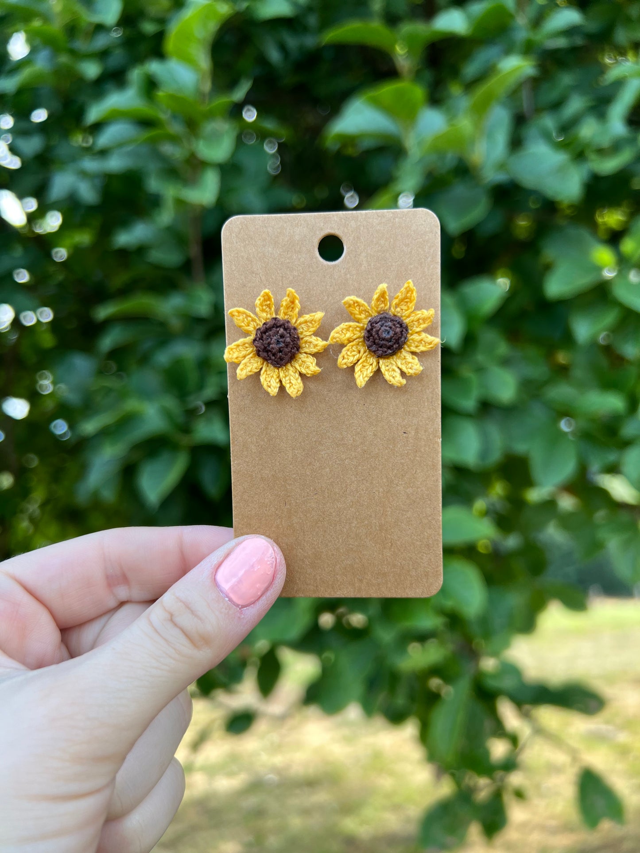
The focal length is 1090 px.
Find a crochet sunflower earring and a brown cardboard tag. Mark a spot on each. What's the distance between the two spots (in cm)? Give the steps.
Crochet sunflower earring: at (384, 336), depth: about 25.2 cm
Brown cardboard tag: at (338, 427), depth: about 25.9 cm
Offset across the image: about 2.4 cm
Depth offset = 25.9 - 25.2 = 0.7 cm
Distance = sqrt(offset across the image^2 + depth offset^2) = sqrt(2.4^2 + 0.7^2) = 2.5 cm
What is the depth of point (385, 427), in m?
0.259
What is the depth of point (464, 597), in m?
0.322
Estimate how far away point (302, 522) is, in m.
0.258
